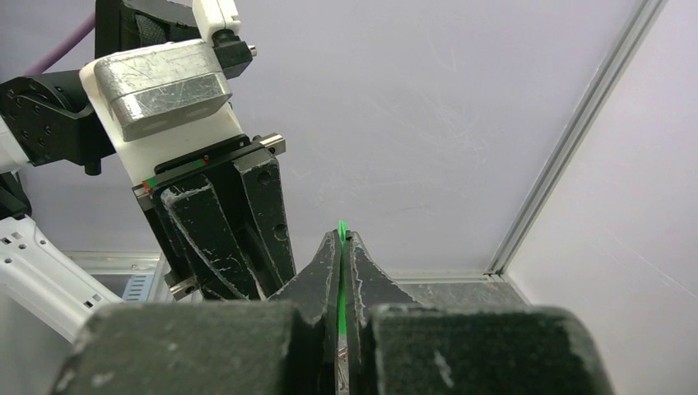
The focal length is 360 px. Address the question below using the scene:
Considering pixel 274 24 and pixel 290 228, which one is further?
pixel 290 228

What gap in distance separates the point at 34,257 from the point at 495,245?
89.0 centimetres

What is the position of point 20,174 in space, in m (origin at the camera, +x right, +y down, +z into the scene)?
(-0.524, -0.038, 0.566)

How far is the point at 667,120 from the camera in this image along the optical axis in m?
0.609

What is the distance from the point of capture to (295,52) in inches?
21.98

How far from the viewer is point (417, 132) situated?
2.240 feet

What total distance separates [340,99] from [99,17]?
1.422ft

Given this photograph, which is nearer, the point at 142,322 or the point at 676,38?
the point at 142,322

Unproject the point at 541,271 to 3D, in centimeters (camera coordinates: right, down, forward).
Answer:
(45.4, 17.2, 82.8)

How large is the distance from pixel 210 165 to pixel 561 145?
804 mm

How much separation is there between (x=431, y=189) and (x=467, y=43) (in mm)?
294

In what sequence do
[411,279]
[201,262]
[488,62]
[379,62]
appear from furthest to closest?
[411,279] > [488,62] > [379,62] > [201,262]

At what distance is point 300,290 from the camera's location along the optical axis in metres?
0.085

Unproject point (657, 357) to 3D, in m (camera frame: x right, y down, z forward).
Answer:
(0.522, 0.268, 0.596)

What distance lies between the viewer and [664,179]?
1.984 feet

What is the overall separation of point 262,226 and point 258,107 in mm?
451

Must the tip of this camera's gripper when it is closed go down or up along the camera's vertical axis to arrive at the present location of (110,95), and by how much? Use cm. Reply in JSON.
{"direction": "up", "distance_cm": 5.5}

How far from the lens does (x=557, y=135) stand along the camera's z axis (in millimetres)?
762

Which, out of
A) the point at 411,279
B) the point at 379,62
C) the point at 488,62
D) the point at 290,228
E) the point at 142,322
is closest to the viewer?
the point at 142,322

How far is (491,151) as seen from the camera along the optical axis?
74.6 centimetres

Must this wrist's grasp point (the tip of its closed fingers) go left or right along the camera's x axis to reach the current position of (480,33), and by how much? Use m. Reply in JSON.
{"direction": "right", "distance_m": 0.229}

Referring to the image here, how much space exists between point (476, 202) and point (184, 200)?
753 millimetres

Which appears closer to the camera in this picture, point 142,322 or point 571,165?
point 142,322

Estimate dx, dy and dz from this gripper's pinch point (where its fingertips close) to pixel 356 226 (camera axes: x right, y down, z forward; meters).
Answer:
(0.022, 0.044, 0.625)

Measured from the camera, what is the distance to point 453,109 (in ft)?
2.210

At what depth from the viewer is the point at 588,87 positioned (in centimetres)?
71.1

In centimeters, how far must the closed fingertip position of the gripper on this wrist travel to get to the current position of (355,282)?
5.8
